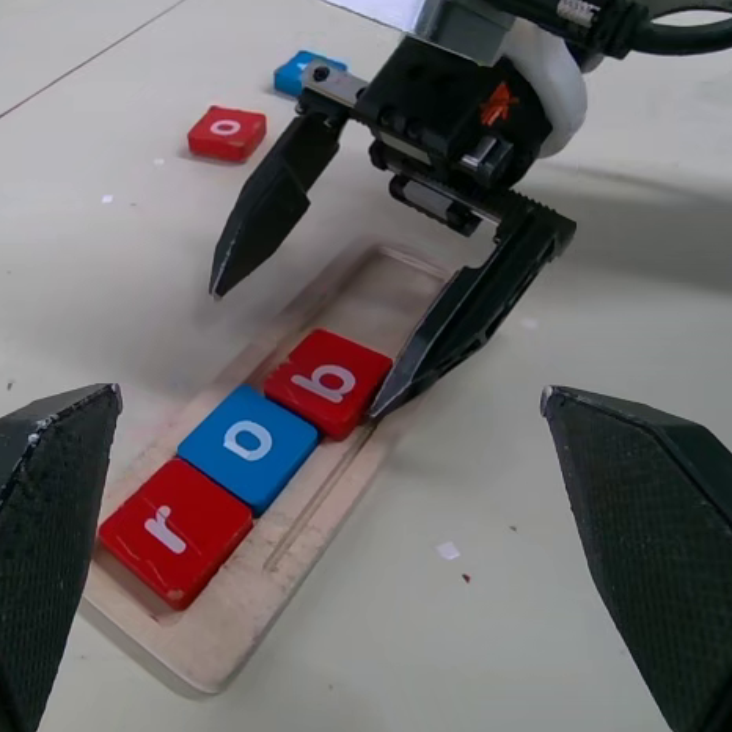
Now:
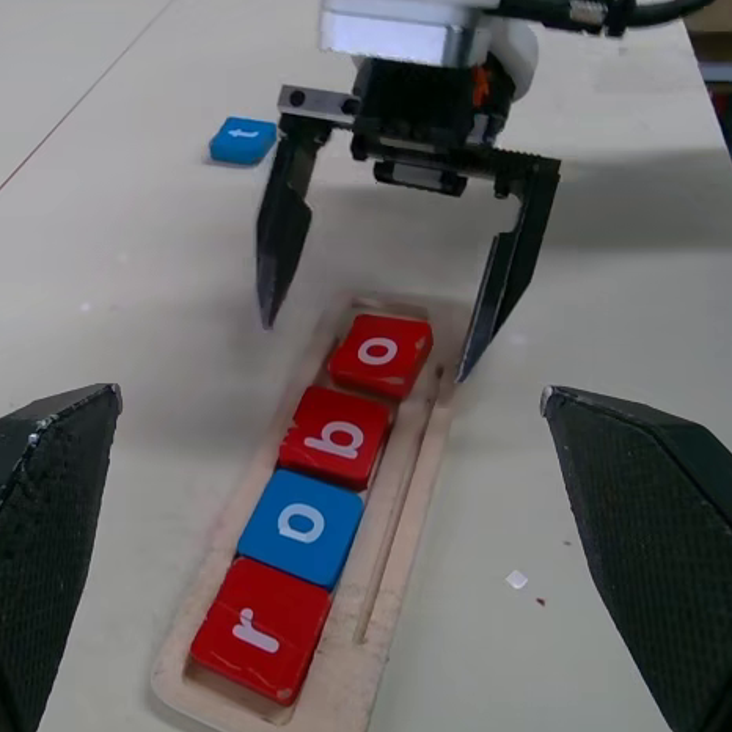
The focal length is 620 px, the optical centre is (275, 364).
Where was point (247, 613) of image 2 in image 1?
[164, 510]
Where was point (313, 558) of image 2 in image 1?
[249, 476]
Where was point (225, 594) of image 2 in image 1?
[149, 488]
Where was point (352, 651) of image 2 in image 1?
[259, 575]
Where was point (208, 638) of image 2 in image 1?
[118, 523]
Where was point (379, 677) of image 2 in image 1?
[277, 607]
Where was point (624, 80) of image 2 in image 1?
out of view
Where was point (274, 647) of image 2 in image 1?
[179, 549]
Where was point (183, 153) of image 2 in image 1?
[252, 78]
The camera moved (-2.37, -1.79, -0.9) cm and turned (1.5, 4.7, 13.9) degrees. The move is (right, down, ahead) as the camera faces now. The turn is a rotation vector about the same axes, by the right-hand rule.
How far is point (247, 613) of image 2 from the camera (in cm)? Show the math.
Same point in image 1: (164, 510)
Lens distortion: small
Corrected for the turn = (164, 510) rotated by (-1.5, -4.7, -13.9) degrees = (152, 559)
Disparity in x = 152 - 247 = -95 px
Pixels from centre = 152 - 275 = -123 px
Depth = (focal length * move right - pixels from centre * move ahead) / disparity = (620 * (-2.37) - (-123) * (-0.9)) / (-95) = (-1469.4 - 110.7) / (-95) = -1580.1 / (-95) = 16.6 cm
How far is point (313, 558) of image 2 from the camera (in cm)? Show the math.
Same point in image 1: (249, 476)
Lens distortion: small
Corrected for the turn = (249, 476) rotated by (-1.5, -4.7, -13.9) degrees = (228, 502)
Disparity in x = 228 - 313 = -85 px
Pixels from centre = 228 - 275 = -47 px
Depth = (focal length * move right - pixels from centre * move ahead) / disparity = (620 * (-2.37) - (-47) * (-0.9)) / (-85) = (-1469.4 - 42.3) / (-85) = -1511.7 / (-85) = 17.8 cm
